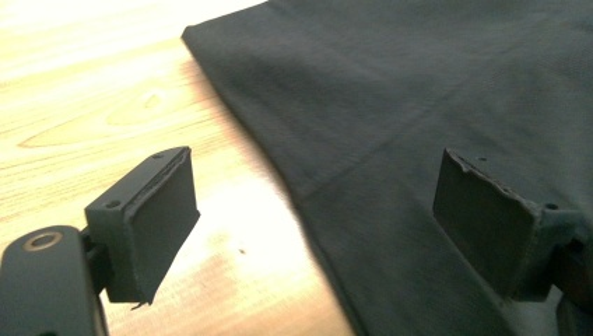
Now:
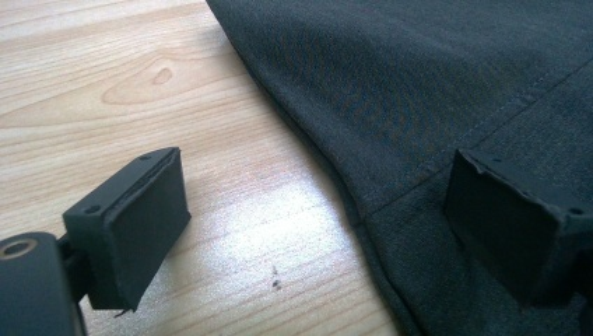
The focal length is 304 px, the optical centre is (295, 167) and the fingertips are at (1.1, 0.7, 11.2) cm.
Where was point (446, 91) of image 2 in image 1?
[367, 104]
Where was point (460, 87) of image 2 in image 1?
[377, 101]
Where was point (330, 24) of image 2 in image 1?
[279, 57]
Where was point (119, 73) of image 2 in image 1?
[118, 100]
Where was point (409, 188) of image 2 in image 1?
[335, 177]
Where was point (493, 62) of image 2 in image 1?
[400, 83]
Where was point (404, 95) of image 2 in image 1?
[336, 108]
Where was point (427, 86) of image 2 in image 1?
[352, 100]
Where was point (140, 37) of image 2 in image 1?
[133, 68]
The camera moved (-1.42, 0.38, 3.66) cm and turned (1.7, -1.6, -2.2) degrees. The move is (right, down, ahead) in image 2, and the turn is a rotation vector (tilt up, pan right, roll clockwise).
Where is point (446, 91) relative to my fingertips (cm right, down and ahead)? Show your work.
Same point in image 1: (367, 104)
Lens distortion: small
Without the rotation = (367, 104) rotated by (-1.7, 1.6, 2.2) degrees = (378, 116)
Parallax in x = 378 - 446 = -68 px
Pixels from centre = 378 - 295 = 83 px
Depth = (focal length · move right - pixels from centre · move ahead) / parallax = (304 · (-1.42) - 83 · 3.66) / (-68) = (-431.68 - 303.78) / (-68) = -735.46 / (-68) = 10.8 cm
Right of the camera = (x - centre x) · depth / focal length = (446 - 295) · 10.8 / 304 = 5.4 cm
Down from the camera = (y - centre y) · depth / focal length = (91 - 167) · 10.8 / 304 = -2.7 cm
Offset = (right, down, depth) - fingertips = (5.4, -2.7, 10.8) - (1.1, 0.7, 11.2) = (4.3, -3.4, -0.4) cm
Would closing now pinch that exact spot? no
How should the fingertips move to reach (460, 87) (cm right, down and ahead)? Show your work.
Same point in image 1: (377, 101)
Lens distortion: small
Without the rotation = (377, 101) rotated by (-1.7, 1.6, 2.2) degrees = (388, 113)
Parallax in x = 388 - 460 = -72 px
Pixels from centre = 388 - 295 = 93 px
Depth = (focal length · move right - pixels from centre · move ahead) / parallax = (304 · (-1.42) - 93 · 3.66) / (-72) = (-431.68 - 340.38) / (-72) = -772.06 / (-72) = 10.7 cm
Right of the camera = (x - centre x) · depth / focal length = (460 - 295) · 10.7 / 304 = 5.8 cm
Down from the camera = (y - centre y) · depth / focal length = (87 - 167) · 10.7 / 304 = -2.8 cm
Offset = (right, down, depth) - fingertips = (5.8, -2.8, 10.7) - (1.1, 0.7, 11.2) = (4.7, -3.5, -0.5) cm
Would closing now pinch that exact spot? no
